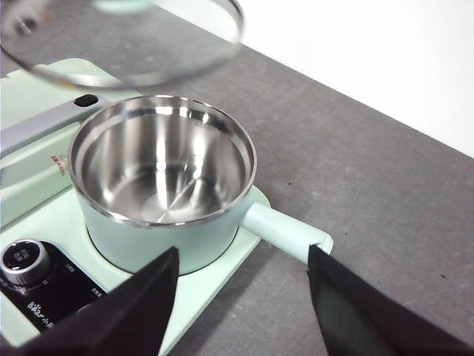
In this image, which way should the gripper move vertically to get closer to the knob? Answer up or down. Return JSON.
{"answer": "down"}
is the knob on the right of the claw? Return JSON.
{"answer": false}
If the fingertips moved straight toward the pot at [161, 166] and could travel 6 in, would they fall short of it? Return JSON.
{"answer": true}
